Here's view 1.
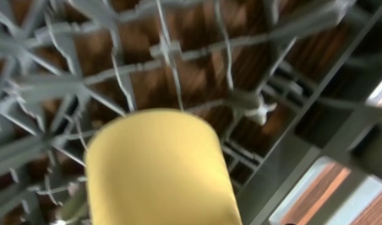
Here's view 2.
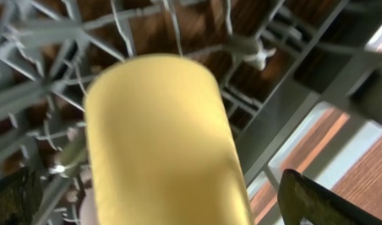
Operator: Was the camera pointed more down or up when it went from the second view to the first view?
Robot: up
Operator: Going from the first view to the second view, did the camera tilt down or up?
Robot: down
